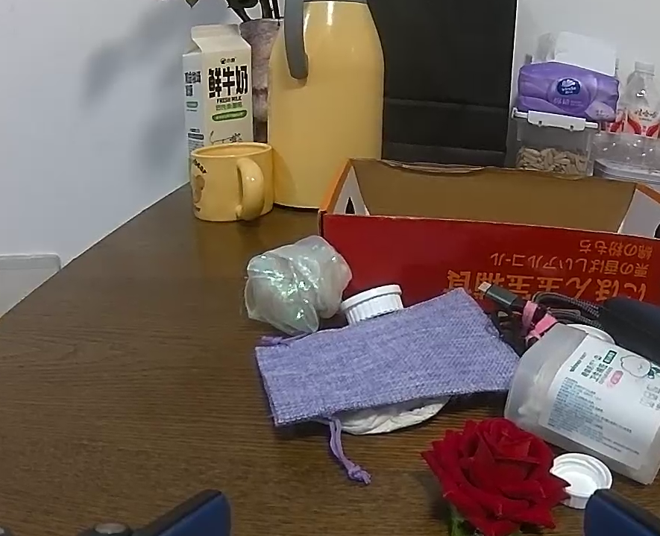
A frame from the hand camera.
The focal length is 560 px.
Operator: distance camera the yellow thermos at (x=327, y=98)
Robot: Around 614 mm
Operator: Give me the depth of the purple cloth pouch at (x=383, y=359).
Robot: Around 290 mm
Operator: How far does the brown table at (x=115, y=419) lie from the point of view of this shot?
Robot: Around 288 mm
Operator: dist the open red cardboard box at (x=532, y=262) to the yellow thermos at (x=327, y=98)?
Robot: Around 339 mm
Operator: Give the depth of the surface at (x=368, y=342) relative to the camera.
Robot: Around 315 mm
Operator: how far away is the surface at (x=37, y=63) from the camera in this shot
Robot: Around 908 mm
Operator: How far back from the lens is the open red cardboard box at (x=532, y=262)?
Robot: Around 371 mm
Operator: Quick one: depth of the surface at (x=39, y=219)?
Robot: Around 1020 mm
